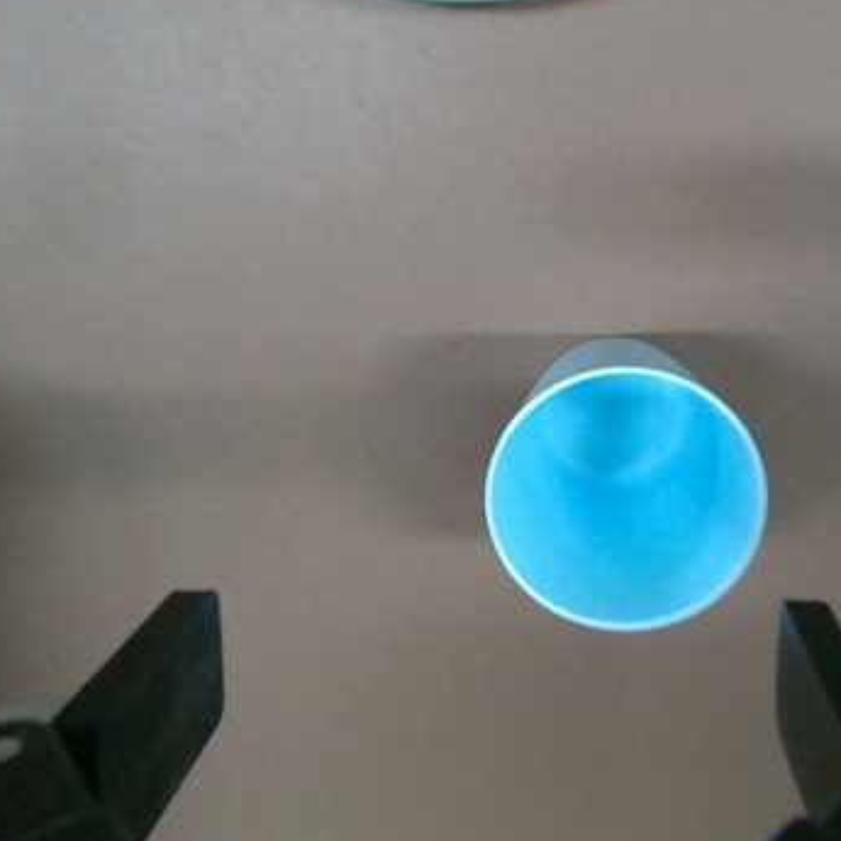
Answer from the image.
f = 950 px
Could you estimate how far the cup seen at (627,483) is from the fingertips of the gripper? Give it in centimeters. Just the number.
18.2
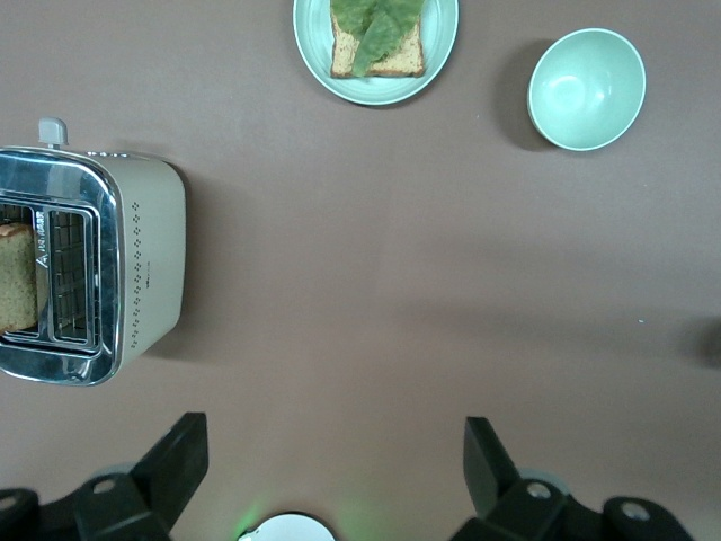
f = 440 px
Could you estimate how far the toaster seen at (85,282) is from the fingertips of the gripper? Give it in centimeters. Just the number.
40.8
